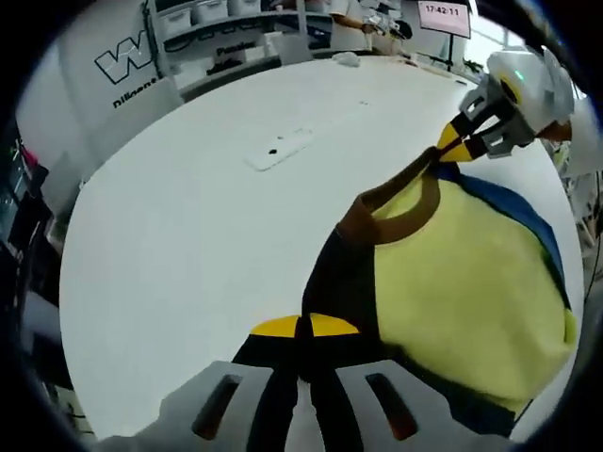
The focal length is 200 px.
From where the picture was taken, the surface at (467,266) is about 11.1 cm away.
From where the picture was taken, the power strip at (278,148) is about 23.9 cm away.
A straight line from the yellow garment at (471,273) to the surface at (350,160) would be 16.7 cm long.
